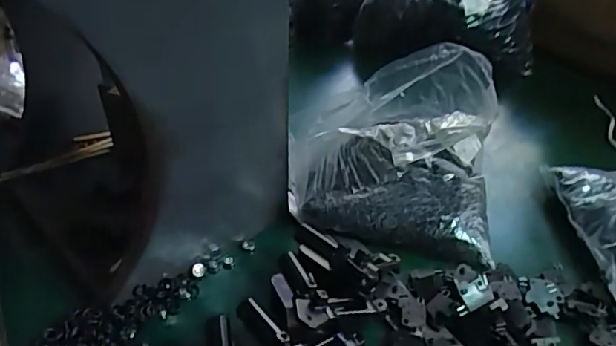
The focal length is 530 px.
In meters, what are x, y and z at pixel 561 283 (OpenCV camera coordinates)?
(0.228, 0.099, 0.476)

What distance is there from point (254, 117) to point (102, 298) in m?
0.214

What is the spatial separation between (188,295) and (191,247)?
5.0 centimetres

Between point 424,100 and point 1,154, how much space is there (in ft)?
1.941

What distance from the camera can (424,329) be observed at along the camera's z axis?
42.7 centimetres

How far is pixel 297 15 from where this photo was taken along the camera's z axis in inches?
37.88

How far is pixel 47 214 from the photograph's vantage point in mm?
537

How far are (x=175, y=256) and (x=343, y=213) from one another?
0.532 ft

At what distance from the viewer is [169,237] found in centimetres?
49.8

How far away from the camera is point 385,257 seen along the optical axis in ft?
1.534

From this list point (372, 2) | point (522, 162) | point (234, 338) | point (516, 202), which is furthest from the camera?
point (372, 2)

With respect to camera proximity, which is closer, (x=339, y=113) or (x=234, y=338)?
(x=234, y=338)

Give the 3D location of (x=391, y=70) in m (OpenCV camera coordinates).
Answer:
(0.075, -0.093, 0.476)

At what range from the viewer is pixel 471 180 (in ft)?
1.798

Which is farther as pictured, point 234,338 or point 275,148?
point 275,148

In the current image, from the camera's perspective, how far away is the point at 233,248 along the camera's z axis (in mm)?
510

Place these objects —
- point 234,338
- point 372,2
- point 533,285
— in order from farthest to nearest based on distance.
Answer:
point 372,2 > point 533,285 > point 234,338

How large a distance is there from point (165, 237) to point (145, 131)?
0.346 feet

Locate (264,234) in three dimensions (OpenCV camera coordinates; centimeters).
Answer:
(-4.3, 6.0, 52.2)

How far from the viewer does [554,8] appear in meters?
0.926

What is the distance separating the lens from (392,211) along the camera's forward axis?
0.514m

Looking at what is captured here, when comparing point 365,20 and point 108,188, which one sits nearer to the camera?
point 108,188

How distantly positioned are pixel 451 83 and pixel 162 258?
0.312m
